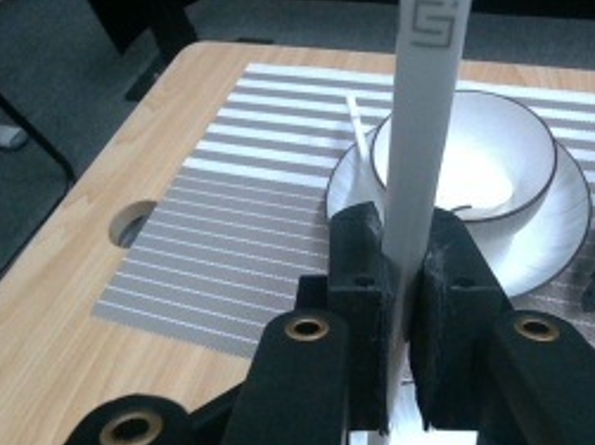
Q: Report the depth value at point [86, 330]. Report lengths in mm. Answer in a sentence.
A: Looking through the camera, point [86, 330] is about 385 millimetres away.
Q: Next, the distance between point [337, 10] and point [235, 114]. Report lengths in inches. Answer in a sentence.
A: Point [235, 114] lies at a distance from point [337, 10] of about 45.2 inches.
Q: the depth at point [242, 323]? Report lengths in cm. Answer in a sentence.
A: From the viewpoint of this photo, point [242, 323] is 36.0 centimetres away.
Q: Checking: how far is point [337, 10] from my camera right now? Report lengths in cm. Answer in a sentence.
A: Point [337, 10] has a depth from the camera of 150.8 centimetres.
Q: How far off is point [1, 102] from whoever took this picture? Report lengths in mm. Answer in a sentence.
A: Measured from the camera, point [1, 102] is 1228 millimetres away.
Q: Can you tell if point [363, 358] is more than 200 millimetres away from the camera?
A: no
